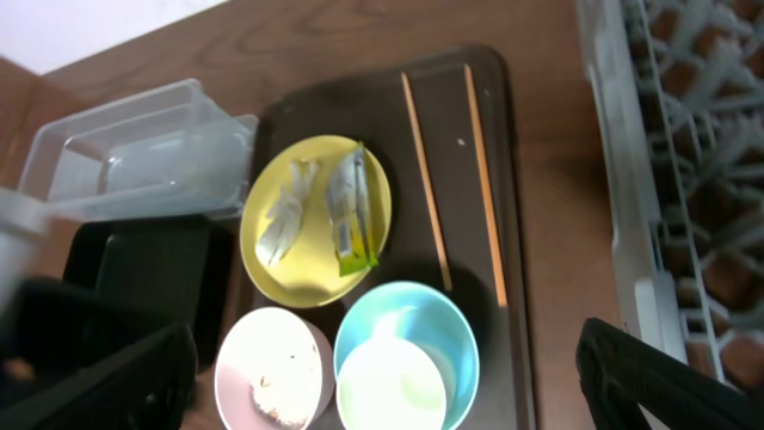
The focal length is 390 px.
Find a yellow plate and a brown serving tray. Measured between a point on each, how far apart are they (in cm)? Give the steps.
Yellow plate: pixel (303, 284), depth ≈ 40.5 cm
Brown serving tray: pixel (351, 106), depth ≈ 44.6 cm
Gap in the image plane ≈ 20.3 cm
Depth gap = 44.6 − 40.5 = 4.1 cm
Distance = √(gap in the image plane² + depth gap²) = √(20.3² + 4.1²) = 20.7 cm
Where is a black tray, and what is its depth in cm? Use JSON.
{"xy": [152, 263], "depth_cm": 51.5}
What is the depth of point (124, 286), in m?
0.525
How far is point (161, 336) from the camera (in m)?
0.084
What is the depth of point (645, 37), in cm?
32.3
